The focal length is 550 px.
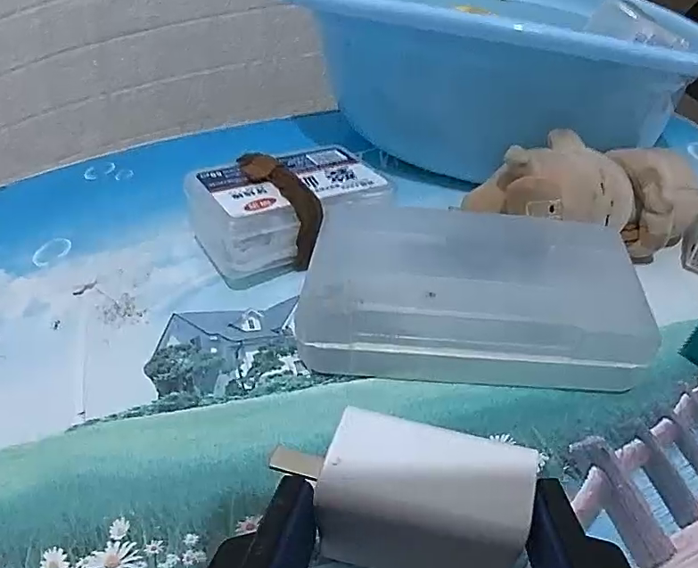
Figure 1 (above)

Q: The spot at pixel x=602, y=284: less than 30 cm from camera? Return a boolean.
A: True
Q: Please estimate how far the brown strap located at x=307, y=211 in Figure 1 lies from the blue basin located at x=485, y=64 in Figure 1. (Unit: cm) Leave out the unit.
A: 9.3
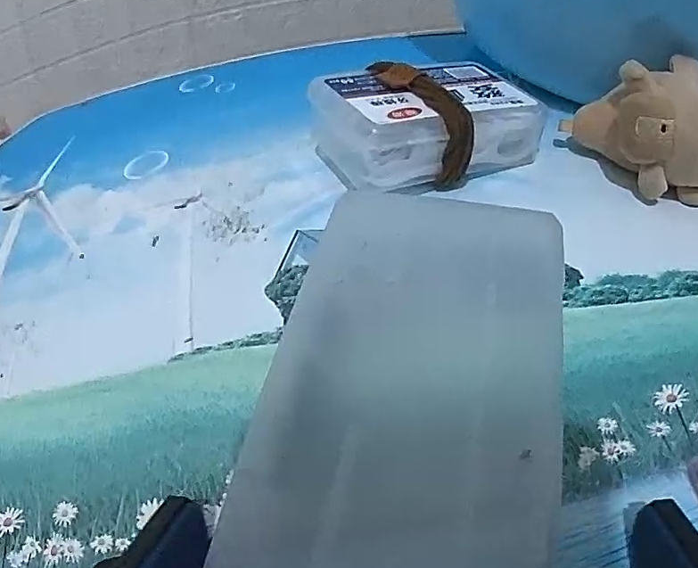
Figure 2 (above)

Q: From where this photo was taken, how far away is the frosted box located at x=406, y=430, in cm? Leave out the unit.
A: 12.1
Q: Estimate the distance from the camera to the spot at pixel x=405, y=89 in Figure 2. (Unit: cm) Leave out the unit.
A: 18.9
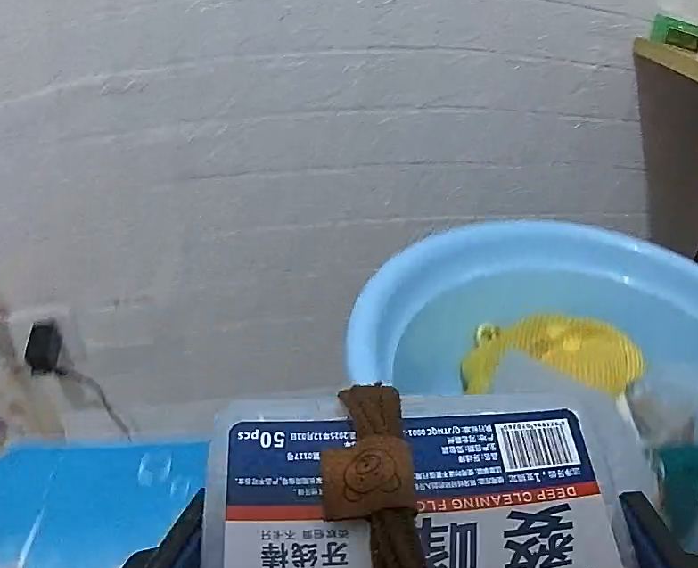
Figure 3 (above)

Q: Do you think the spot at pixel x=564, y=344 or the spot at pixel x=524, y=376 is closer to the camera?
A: spot at pixel x=524, y=376
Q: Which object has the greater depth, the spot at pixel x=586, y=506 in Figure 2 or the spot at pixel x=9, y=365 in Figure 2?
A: spot at pixel x=9, y=365 in Figure 2
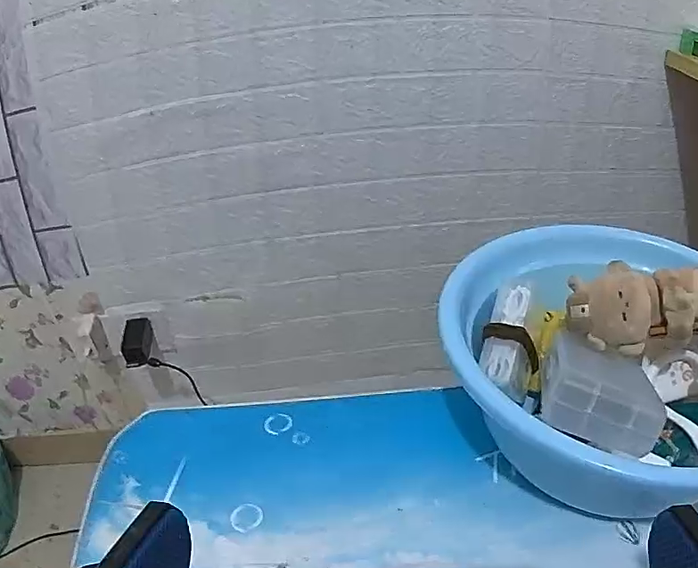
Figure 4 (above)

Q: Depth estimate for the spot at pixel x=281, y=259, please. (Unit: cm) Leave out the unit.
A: 82.8
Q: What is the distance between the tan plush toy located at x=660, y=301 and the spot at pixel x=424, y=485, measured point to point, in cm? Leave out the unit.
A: 18.8
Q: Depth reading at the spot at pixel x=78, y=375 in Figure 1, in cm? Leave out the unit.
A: 18.1
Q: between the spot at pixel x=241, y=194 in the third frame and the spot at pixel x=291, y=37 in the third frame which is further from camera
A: spot at pixel x=241, y=194 in the third frame
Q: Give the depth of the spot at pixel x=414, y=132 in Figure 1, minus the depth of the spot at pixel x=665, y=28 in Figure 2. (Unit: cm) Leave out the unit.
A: 8.6
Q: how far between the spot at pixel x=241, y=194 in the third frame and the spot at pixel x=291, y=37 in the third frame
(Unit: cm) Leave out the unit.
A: 20.8
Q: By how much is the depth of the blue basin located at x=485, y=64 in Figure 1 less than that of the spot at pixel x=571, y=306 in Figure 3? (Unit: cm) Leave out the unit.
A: 13.0
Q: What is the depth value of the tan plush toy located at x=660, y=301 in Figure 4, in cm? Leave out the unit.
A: 27.9
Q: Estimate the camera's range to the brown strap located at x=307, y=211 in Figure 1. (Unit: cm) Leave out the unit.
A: 20.3
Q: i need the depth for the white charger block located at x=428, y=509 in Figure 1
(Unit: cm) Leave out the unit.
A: 10.1
